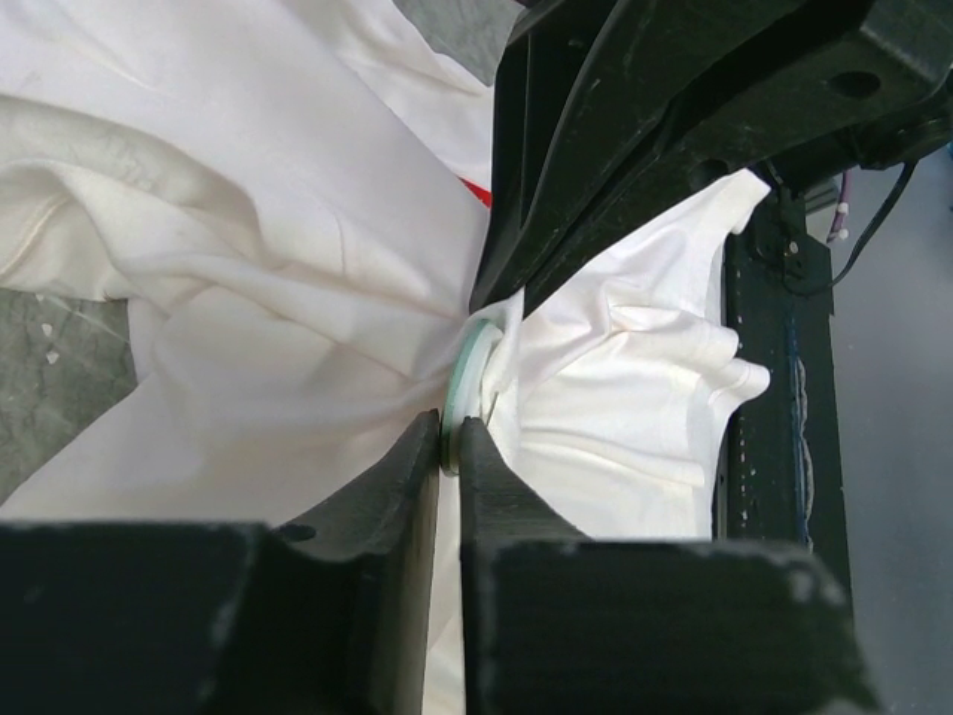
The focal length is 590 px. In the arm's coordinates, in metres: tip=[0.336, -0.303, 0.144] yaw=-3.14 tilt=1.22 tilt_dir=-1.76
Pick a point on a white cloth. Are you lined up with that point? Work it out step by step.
White cloth: pixel (236, 167)
Spot straight below the gripper: (326, 473)
Error right in the image ≈ -0.058 m
Error up in the image ≈ 0.083 m
Image right, in the arm's axes = (cos(yaw), sin(yaw)) = (cos(-3.14), sin(-3.14)) = (-1.000, -0.002)
Image up, in the arm's axes = (-sin(yaw), cos(yaw)) = (0.002, -1.000)
Move = error right × image right + error up × image up = -0.058 × (-1.000, -0.002) + 0.083 × (0.002, -1.000) = (0.058, -0.083) m
Goal = tip + move = (0.336, -0.303) + (0.058, -0.083) = (0.394, -0.386) m
Distance to move = √(0.058² + (-0.083)²) = 0.101 m
Lined up (within 0.02 m)? 0.101 ≥ 0.02, so no
